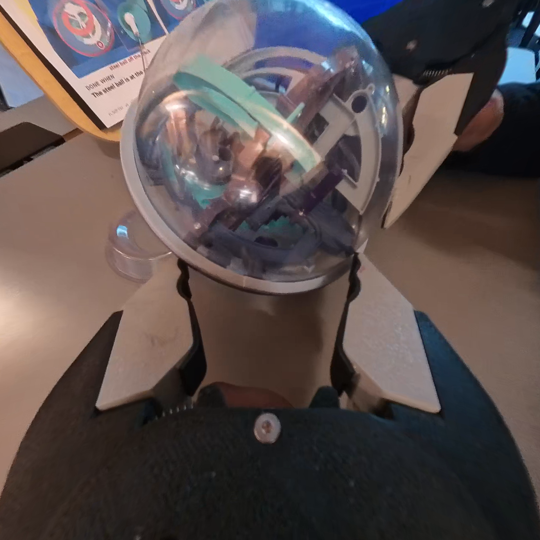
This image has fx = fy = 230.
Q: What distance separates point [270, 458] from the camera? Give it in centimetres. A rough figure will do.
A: approx. 5 cm
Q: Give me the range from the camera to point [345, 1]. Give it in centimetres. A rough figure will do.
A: approx. 38 cm
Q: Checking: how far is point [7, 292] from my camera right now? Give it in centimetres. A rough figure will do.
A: approx. 20 cm
